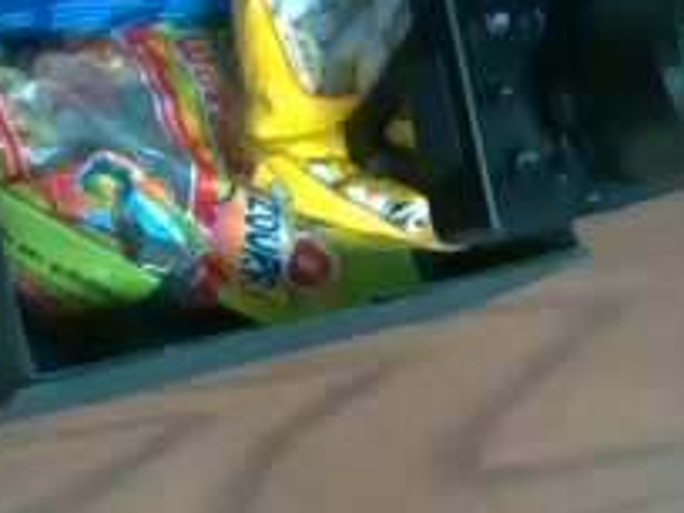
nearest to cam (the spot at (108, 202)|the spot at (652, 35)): the spot at (652, 35)
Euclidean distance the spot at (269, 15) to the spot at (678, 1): 0.13 meters
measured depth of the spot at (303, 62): 0.34 meters
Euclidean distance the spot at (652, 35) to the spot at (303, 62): 0.12 meters
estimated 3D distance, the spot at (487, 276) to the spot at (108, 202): 0.13 meters
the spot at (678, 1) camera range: 0.25 meters
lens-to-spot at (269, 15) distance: 0.34 meters
